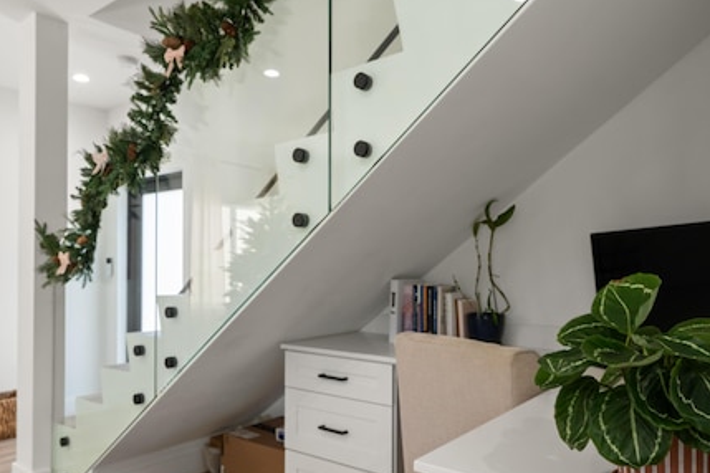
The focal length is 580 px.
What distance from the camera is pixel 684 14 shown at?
1.98 meters

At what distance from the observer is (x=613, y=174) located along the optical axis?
245 centimetres

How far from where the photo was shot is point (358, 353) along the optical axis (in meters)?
2.35

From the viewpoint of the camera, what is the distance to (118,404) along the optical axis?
2574 mm

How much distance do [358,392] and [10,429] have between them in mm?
2852

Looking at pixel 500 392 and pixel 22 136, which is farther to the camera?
pixel 22 136

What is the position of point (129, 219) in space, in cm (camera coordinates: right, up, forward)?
(-96, 7, 246)

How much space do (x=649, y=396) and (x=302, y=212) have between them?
127cm

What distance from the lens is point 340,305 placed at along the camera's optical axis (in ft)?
8.56

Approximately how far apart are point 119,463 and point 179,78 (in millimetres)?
1951

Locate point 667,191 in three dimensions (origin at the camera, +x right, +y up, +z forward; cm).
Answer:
(125, 18, 232)

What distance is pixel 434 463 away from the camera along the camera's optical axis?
1.12 meters

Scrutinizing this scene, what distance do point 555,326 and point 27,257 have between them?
8.52 ft

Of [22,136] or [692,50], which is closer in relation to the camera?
[692,50]

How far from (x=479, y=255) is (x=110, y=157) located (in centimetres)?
170

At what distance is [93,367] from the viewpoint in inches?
111

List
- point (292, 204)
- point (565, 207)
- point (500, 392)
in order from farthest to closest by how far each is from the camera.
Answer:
1. point (565, 207)
2. point (292, 204)
3. point (500, 392)

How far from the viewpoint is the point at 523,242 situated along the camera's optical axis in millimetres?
2669

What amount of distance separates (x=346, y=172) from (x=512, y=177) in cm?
95

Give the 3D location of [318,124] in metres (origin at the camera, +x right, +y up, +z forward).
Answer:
(-0.12, 0.37, 1.95)

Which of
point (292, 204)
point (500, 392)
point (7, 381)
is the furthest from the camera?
point (7, 381)

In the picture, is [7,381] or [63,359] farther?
[7,381]

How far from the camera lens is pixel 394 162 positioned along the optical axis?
1816 millimetres
